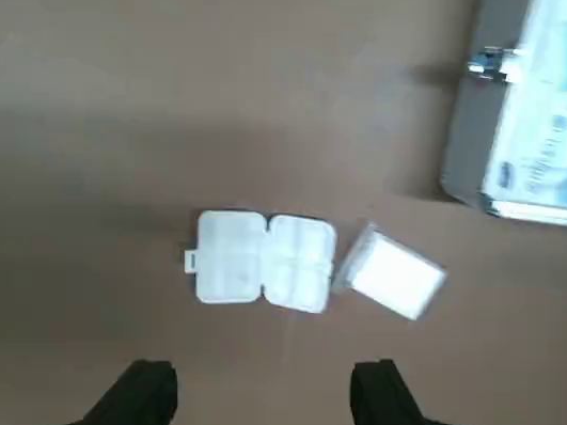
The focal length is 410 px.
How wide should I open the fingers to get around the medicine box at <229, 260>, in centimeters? 10.4 centimeters.
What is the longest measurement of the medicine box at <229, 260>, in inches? 6.8 inches.
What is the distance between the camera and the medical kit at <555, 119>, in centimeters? 37.0 centimeters.
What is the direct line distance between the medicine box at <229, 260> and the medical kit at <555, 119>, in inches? 14.1 inches.
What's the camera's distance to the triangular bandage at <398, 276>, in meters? 0.493 meters.
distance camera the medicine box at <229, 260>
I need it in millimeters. 484 millimeters.
